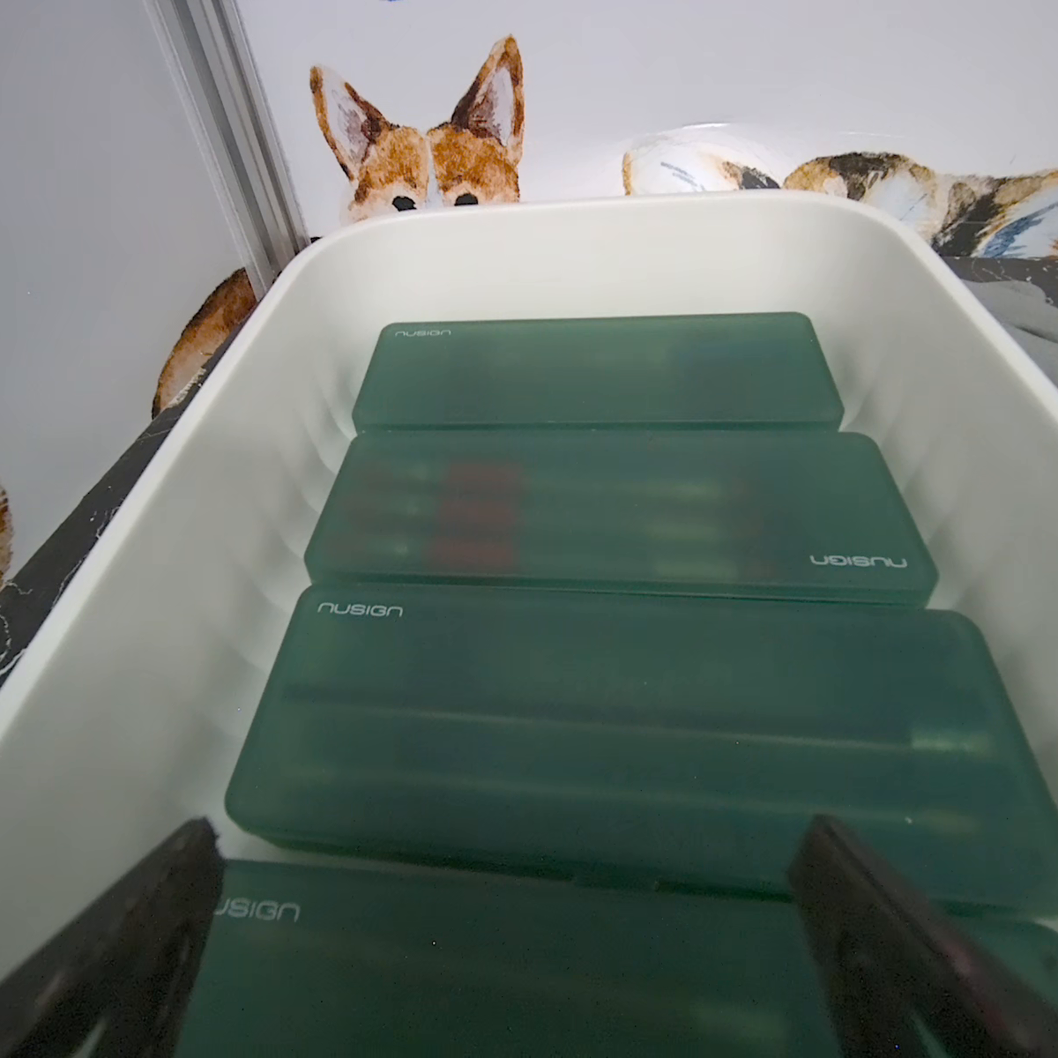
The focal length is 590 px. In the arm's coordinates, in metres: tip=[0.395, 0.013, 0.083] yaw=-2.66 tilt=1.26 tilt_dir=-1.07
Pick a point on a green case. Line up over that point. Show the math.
Green case: pixel (684, 512)
Going straight down, the gripper lands at: (529, 929)
Gap right in the picture ~ 0.053 m
Gap up in the picture ~ 0.108 m
Picture right, in the arm's axes = (cos(yaw), sin(yaw)) = (cos(-2.66), sin(-2.66)) = (-0.886, -0.463)
Picture up, in the arm's axes = (-sin(yaw), cos(yaw)) = (0.463, -0.886)
Move = gap right * picture right + gap up * picture up = 0.053 * (-0.886, -0.463) + 0.108 * (0.463, -0.886) = (0.003, -0.120) m
Goal = tip + move = (0.395, 0.013) + (0.003, -0.120) = (0.398, -0.107) m
Distance to move = sqrt(0.003**2 + (-0.120)**2) = 0.120 m
Lined up to begin with (within 0.02 m)? 0.120 >= 0.02, so no
